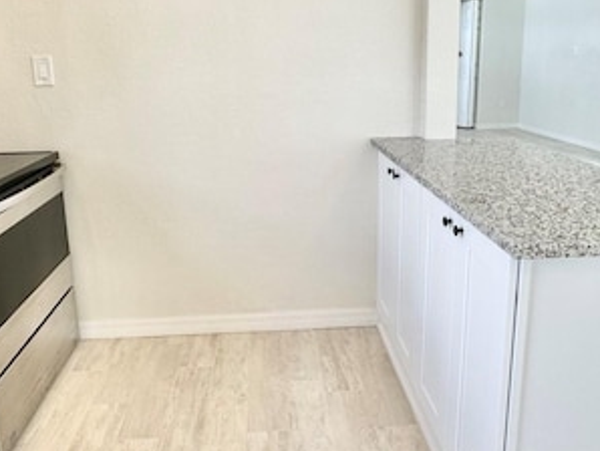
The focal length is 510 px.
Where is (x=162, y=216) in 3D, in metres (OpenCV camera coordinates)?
(-0.62, -0.06, 2.29)

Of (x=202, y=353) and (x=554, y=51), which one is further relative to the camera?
(x=554, y=51)

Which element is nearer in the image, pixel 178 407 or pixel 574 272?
pixel 574 272

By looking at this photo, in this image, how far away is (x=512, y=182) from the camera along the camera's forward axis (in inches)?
58.8

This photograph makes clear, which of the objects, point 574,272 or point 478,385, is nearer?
point 574,272

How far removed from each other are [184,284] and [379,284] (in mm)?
893

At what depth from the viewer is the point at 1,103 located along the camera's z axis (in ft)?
6.70

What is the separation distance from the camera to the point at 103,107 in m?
2.09

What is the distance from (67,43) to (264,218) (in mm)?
1120

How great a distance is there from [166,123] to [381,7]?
1.04 meters

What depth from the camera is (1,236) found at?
1651 mm

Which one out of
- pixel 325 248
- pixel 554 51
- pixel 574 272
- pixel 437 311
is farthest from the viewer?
pixel 554 51

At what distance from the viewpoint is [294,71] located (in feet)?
6.99

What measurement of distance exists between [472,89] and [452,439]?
773 cm

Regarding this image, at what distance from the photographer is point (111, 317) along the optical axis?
7.96ft

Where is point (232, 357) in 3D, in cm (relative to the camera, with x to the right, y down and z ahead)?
(-30, 54, 230)

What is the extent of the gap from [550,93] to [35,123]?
23.8 ft

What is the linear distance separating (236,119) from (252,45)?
1.06 ft

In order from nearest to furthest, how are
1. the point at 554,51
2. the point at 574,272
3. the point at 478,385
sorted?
the point at 574,272 → the point at 478,385 → the point at 554,51

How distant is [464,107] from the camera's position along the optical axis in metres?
8.48

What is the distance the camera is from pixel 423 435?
72.3 inches

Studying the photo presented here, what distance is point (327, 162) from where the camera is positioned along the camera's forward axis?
2274mm

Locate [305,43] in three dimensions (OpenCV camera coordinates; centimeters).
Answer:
(2, -79, 209)
